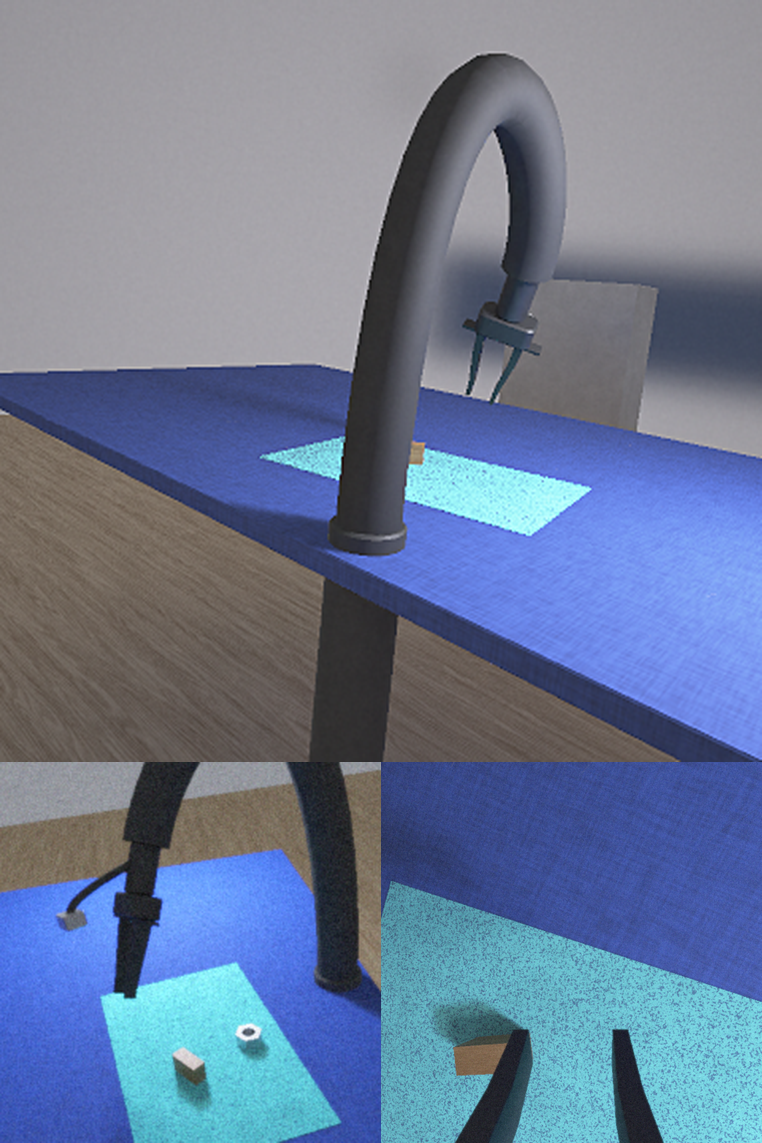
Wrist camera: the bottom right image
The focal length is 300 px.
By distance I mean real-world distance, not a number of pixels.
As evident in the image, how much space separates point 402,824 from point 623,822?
0.230m

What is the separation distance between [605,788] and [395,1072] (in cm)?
34.0

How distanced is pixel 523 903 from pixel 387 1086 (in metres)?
0.237

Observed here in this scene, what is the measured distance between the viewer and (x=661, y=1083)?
234 mm

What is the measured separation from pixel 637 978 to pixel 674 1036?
0.176ft

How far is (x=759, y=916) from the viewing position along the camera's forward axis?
0.699 feet

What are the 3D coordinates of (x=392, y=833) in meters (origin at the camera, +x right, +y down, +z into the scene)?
(-0.185, -0.124, 0.326)

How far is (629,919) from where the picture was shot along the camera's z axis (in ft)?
0.802

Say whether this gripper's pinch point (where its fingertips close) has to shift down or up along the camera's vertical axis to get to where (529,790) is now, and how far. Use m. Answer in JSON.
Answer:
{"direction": "up", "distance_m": 0.188}

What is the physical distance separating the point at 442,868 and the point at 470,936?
0.075 metres

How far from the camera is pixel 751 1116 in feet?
0.696

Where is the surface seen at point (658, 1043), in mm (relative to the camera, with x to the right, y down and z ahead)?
(69, 72, 235)

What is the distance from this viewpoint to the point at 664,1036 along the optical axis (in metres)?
0.233

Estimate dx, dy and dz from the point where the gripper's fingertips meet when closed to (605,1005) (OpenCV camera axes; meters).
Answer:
(0.029, 0.003, 0.118)

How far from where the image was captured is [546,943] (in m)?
0.267

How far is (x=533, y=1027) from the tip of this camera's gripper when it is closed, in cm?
14.5

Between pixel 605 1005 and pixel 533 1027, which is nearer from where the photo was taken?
pixel 605 1005

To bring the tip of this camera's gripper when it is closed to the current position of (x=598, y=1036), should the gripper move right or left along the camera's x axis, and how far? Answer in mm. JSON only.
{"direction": "right", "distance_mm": 23}

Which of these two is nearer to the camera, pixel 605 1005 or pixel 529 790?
pixel 605 1005

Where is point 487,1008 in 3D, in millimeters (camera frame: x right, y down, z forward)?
(-77, 52, 286)

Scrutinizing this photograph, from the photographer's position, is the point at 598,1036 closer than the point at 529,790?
Yes

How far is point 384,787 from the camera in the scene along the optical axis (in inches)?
13.01

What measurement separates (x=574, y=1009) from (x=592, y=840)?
5.69 inches

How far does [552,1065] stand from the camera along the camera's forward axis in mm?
264

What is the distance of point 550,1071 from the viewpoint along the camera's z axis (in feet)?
0.867
